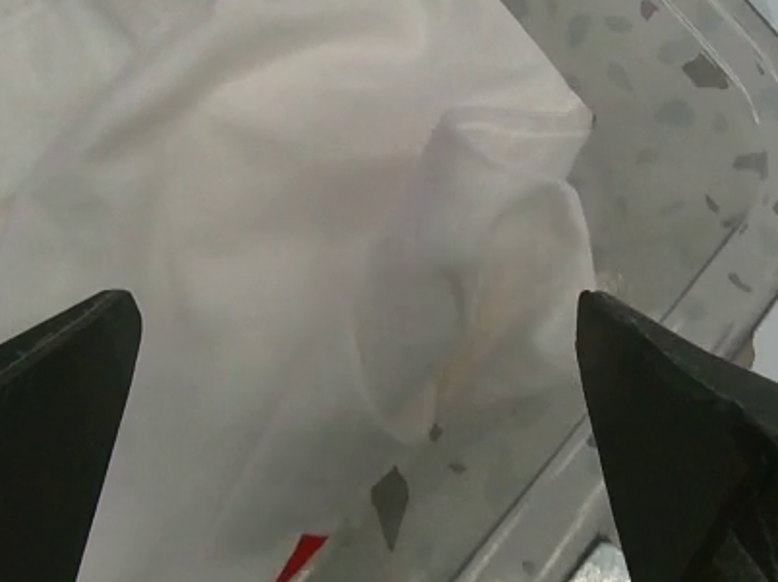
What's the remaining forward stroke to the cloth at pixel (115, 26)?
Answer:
That'd be 81 mm.
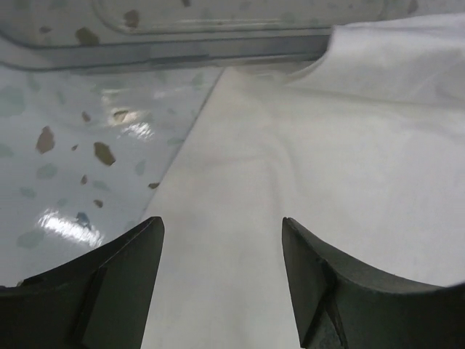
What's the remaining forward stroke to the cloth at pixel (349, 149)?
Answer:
That'd be 135 mm.
